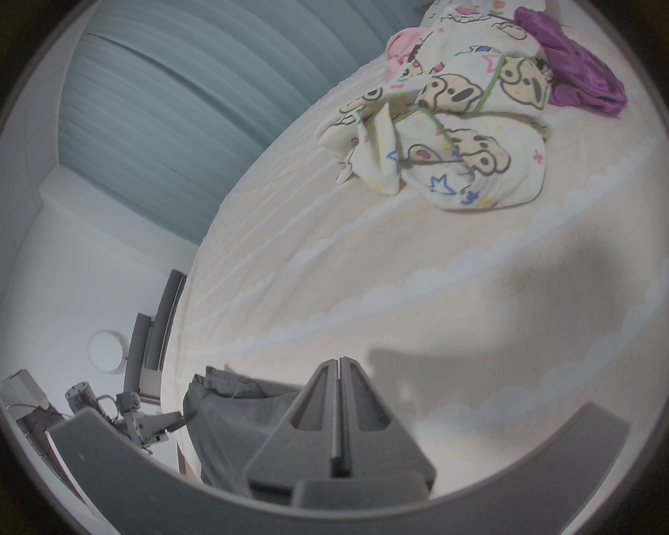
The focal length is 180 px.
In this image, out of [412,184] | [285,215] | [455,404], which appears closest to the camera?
[455,404]

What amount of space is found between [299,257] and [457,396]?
7.16 inches

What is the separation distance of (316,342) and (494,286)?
0.414ft

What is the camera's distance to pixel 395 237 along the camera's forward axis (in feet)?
0.422

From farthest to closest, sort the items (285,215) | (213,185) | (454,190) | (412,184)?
(213,185)
(285,215)
(412,184)
(454,190)

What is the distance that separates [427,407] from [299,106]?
1.519 m

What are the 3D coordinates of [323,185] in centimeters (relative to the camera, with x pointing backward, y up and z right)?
(-23.4, 11.3, -1.4)

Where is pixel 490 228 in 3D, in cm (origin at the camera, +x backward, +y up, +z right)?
(-8.6, 2.4, 9.4)

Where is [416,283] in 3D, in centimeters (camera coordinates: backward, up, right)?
(-10.6, -0.9, 5.1)

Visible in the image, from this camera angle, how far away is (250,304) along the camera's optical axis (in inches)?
9.19

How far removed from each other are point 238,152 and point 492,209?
1682mm

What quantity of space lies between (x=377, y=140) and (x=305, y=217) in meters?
0.130

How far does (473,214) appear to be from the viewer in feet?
0.313

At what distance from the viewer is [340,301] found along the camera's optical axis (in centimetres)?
13.8

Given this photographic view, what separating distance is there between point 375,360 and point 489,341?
0.065 m

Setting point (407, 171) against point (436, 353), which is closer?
point (436, 353)

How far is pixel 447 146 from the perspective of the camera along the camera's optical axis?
9.2cm

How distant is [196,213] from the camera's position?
1660 millimetres

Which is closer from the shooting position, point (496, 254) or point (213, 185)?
point (496, 254)

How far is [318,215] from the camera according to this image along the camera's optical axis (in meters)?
0.209

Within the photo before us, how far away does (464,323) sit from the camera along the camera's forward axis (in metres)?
0.080

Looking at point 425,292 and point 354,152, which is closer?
point 425,292

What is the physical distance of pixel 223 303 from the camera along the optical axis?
309mm
